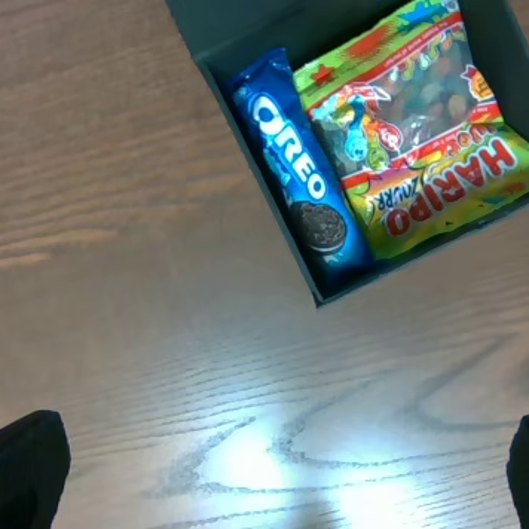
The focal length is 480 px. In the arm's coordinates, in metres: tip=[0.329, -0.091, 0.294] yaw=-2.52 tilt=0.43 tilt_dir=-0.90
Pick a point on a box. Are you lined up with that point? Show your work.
Box: pixel (232, 28)
Where the gripper would land: (290, 299)
Error right in the image ≈ -0.038 m
Error up in the image ≈ 0.179 m
Image right, in the arm's axes = (cos(yaw), sin(yaw)) = (cos(-2.52), sin(-2.52)) = (-0.813, -0.582)
Image up, in the arm's axes = (-sin(yaw), cos(yaw)) = (0.582, -0.813)
Move = error right * image right + error up * image up = -0.038 * (-0.813, -0.582) + 0.179 * (0.582, -0.813) = (0.135, -0.123) m
Goal = tip + move = (0.329, -0.091) + (0.135, -0.123) = (0.464, -0.214) m
Distance to move = sqrt(0.135^2 + (-0.123)^2) = 0.183 m
Lined up (within 0.02 m)? 0.183 >= 0.02, so no
